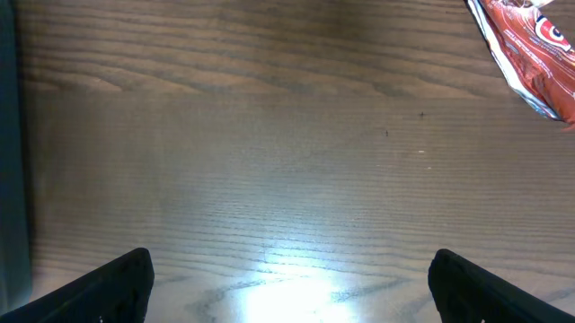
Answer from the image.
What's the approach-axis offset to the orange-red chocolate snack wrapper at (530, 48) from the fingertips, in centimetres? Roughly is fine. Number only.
22

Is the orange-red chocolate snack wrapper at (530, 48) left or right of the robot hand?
right

